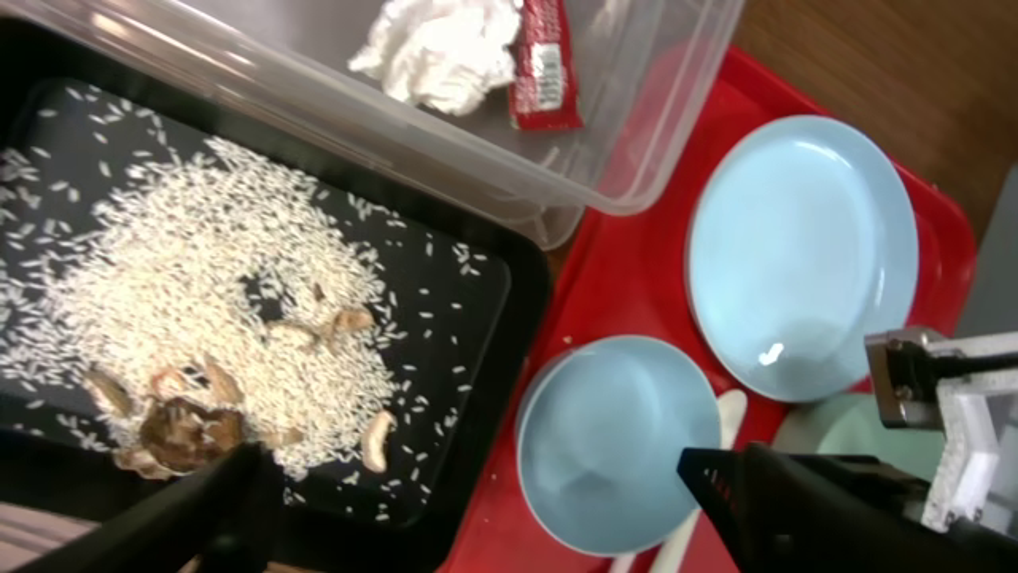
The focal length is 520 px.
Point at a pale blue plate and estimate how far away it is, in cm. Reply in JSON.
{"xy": [804, 239], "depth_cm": 35.5}
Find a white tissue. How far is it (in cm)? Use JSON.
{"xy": [436, 56], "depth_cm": 25.2}
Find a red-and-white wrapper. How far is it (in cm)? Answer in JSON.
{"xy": [543, 93], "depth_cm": 27.5}
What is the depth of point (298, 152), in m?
0.257
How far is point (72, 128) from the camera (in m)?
0.238
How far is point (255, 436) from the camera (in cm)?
26.4
